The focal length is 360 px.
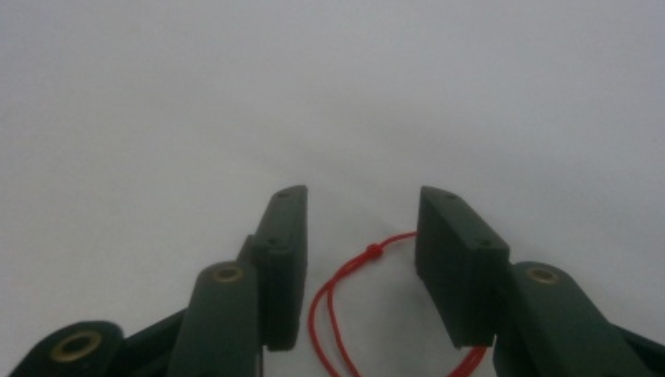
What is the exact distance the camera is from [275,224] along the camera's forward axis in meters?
0.08

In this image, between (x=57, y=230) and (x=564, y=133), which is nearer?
(x=57, y=230)

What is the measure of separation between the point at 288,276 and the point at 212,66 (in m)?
0.13

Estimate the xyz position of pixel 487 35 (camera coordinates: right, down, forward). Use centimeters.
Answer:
(7.8, -7.7, 18.1)

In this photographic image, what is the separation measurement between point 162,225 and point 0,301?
0.06m

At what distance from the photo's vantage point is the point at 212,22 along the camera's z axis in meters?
0.18

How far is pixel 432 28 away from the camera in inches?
7.21

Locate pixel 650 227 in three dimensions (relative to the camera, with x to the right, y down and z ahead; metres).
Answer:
(0.116, 0.014, 0.131)

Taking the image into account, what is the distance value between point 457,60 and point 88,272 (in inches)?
6.96

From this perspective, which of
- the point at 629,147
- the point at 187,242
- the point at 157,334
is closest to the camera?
the point at 157,334

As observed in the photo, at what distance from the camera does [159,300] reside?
0.384 ft

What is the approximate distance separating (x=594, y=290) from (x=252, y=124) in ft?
0.46

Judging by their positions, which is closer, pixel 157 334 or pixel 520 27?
pixel 157 334

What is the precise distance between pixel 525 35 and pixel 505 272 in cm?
15.9

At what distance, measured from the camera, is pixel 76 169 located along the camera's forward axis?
0.465 ft

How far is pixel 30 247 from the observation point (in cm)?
12.6

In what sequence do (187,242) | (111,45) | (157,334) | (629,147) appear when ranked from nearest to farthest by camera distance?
(157,334), (187,242), (629,147), (111,45)

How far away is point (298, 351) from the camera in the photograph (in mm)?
110

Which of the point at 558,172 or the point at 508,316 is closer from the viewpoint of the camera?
the point at 508,316

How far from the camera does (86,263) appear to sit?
12.3 centimetres

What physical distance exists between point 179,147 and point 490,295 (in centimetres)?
12.7

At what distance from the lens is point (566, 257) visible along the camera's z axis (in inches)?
4.93

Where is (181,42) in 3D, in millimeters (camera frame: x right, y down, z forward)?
(-76, -73, 178)
